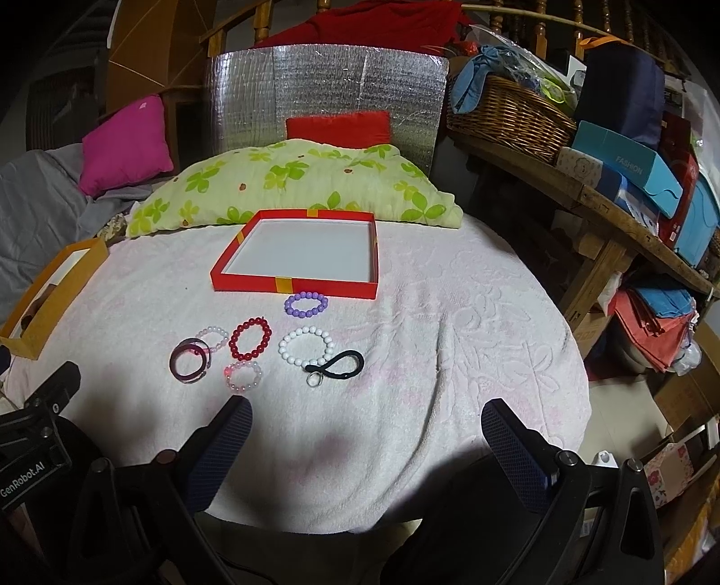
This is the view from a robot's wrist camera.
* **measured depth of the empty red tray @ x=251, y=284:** 39.7 cm
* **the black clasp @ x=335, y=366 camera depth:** 32.4 cm
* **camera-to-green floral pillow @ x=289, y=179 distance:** 58.0 cm
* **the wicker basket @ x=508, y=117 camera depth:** 55.6 cm
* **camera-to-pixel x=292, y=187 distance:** 57.9 cm
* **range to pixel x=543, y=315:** 45.2 cm
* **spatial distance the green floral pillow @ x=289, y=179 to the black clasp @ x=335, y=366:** 48.3 cm
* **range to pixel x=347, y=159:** 69.1 cm
